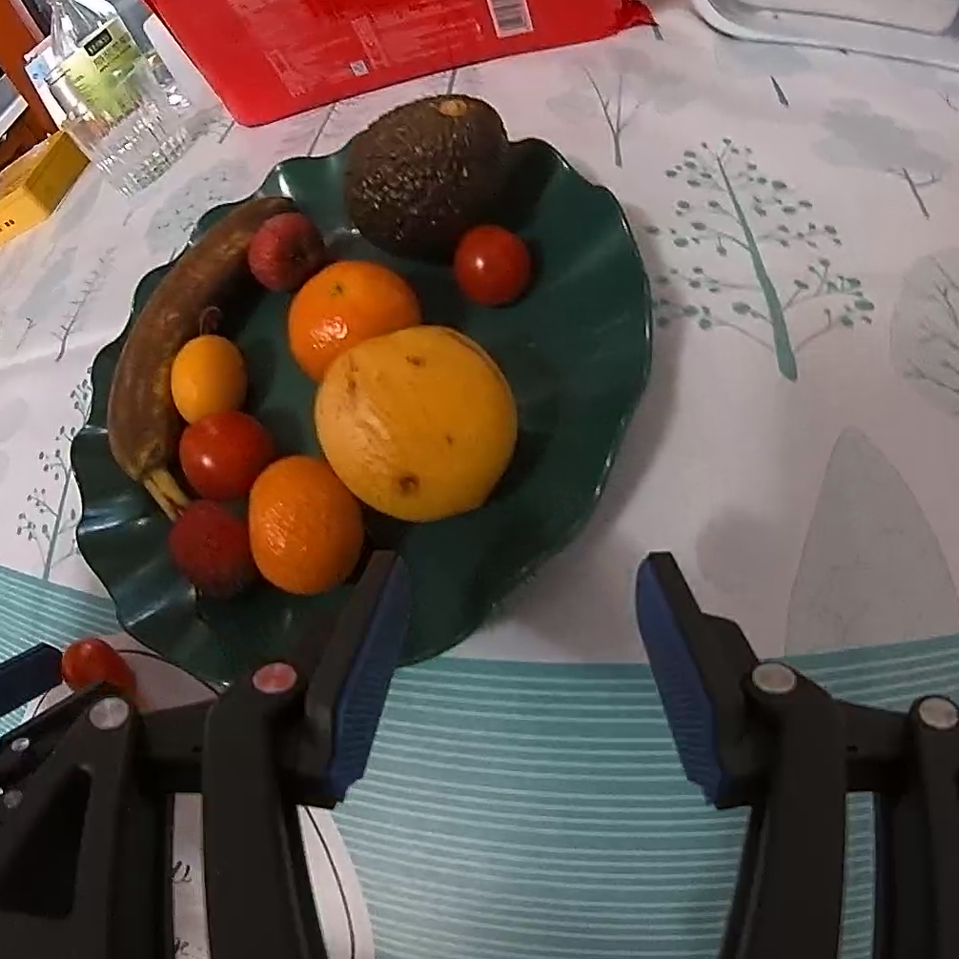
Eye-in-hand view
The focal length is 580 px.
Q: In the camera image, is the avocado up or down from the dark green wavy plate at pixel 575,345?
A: up
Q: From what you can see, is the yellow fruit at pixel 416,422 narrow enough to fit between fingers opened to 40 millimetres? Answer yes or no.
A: no
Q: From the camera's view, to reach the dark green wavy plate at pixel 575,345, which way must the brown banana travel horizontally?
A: right
